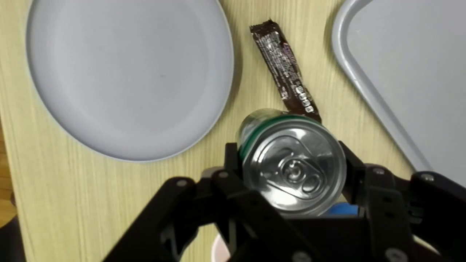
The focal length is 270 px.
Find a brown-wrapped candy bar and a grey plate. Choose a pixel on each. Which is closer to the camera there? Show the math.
Brown-wrapped candy bar: pixel (285, 69), depth ~ 30.2 cm
Grey plate: pixel (127, 72), depth ~ 34.6 cm
Compare the depths: 30.2 < 34.6
Closer to the camera: brown-wrapped candy bar
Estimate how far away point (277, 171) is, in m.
0.14
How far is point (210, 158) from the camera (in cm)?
36.2
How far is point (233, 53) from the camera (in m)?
0.32
